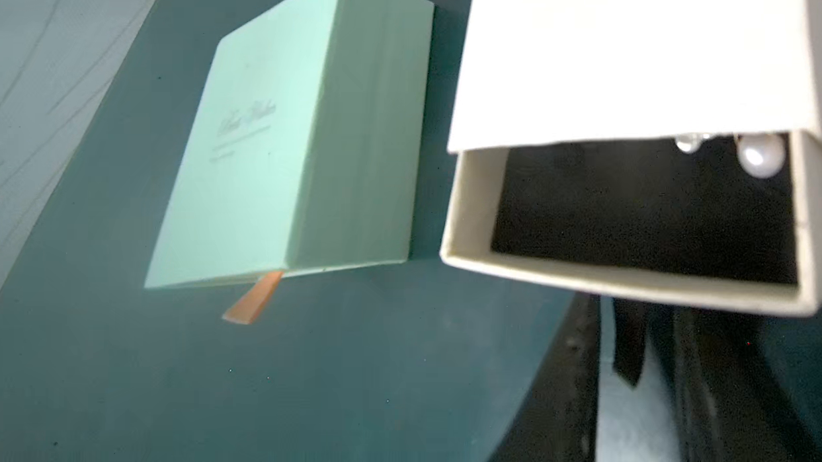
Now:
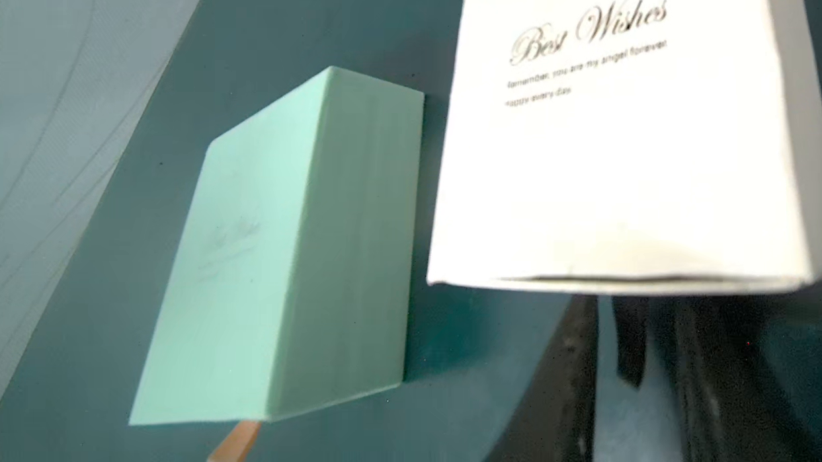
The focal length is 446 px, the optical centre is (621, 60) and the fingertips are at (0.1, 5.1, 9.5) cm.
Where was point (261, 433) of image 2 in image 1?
[276, 292]
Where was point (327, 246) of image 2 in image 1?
[341, 127]
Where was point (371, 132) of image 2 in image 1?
[384, 31]
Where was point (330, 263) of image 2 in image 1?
[344, 142]
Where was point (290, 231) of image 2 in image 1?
[307, 108]
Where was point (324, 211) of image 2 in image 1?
[339, 95]
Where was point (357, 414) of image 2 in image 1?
[363, 291]
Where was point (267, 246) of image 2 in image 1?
[284, 123]
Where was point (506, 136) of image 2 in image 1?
[530, 21]
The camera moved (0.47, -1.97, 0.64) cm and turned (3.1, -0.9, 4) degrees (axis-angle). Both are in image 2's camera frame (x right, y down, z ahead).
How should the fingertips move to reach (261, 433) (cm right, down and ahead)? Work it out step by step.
In image 1: (276, 292)
Lens distortion: small, but non-square pixels can throw off triangulation
Estimated depth ≈ 17.2 cm
Right of the camera ≈ -14.0 cm
Down from the camera ≈ 13.5 cm
From the fingertips = (right, down, depth) - fingertips = (-14.0, 13.5, 17.2) - (0.1, 5.1, 9.5) = (-14.1, 8.4, 7.7) cm
Between the fingers? no
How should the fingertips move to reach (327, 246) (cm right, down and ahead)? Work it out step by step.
In image 1: (341, 127)
Lens distortion: small, but non-square pixels can throw off triangulation
Estimated depth ≈ 13.8 cm
Right of the camera ≈ -9.1 cm
Down from the camera ≈ 5.4 cm
From the fingertips = (right, down, depth) - fingertips = (-9.1, 5.4, 13.8) - (0.1, 5.1, 9.5) = (-9.2, 0.3, 4.3) cm
Between the fingers? no
